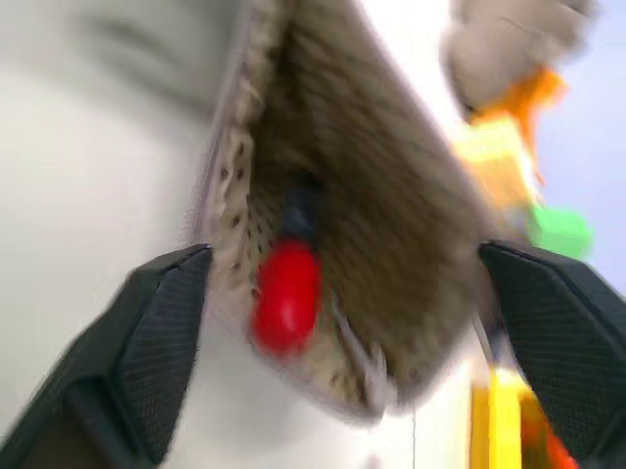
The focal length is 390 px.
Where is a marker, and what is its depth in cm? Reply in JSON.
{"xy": [287, 292], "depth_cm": 11.0}
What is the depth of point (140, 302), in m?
0.066
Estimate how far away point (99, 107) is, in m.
0.136
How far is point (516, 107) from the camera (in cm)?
46.1
